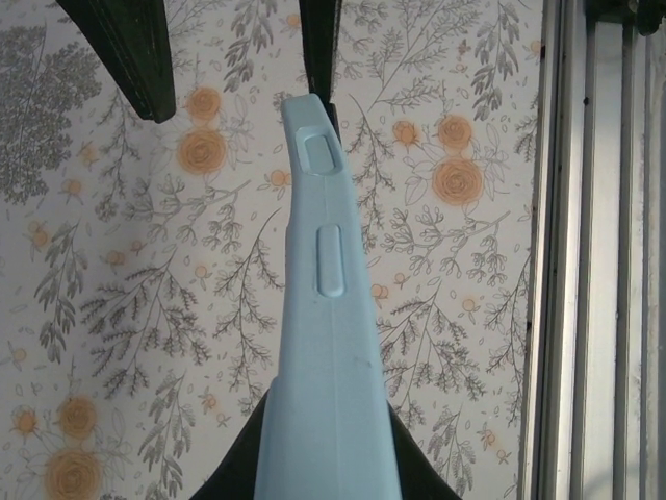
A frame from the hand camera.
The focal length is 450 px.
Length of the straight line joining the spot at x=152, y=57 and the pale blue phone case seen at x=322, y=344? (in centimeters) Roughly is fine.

Around 13 cm.

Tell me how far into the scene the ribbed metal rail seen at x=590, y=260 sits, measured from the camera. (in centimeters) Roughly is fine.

Around 35 cm.

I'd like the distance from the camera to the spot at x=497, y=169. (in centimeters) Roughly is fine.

Around 36 cm.

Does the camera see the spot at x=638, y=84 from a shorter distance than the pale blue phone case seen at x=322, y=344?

No.

